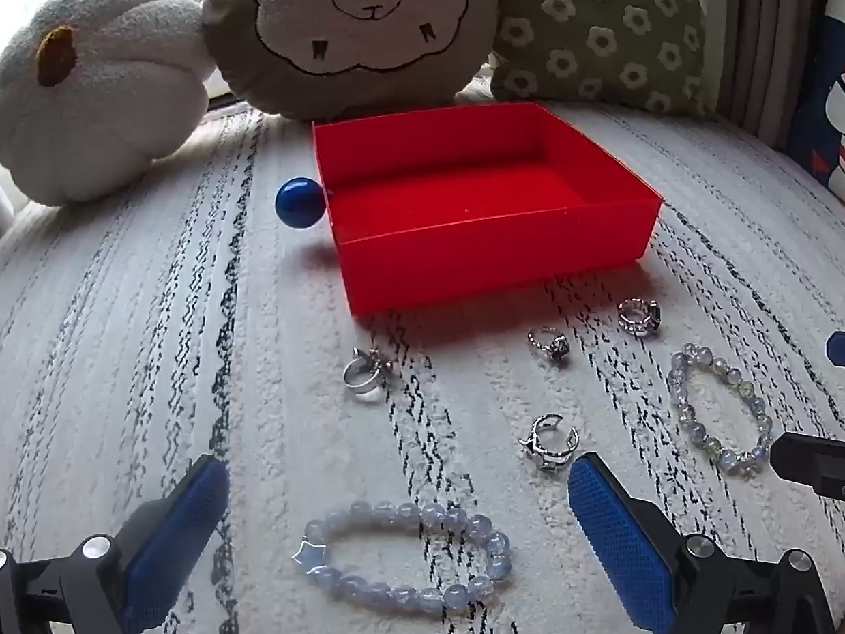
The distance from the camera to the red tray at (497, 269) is 8.8 inches.
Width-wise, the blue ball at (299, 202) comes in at 1.3 inches.
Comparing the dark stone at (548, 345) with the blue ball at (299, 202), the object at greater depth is the blue ball.
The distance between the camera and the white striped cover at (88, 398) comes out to 8.3 inches.
